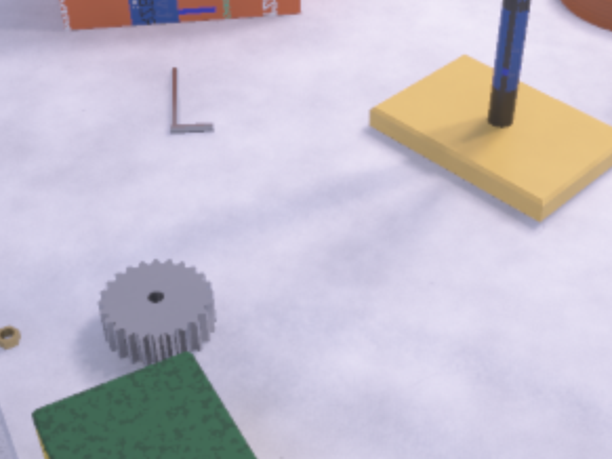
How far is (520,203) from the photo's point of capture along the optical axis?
0.540m

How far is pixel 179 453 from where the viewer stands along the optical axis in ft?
1.265

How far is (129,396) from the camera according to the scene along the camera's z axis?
0.407 m

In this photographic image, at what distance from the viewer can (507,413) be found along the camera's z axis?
17.44 inches

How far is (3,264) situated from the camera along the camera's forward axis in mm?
520
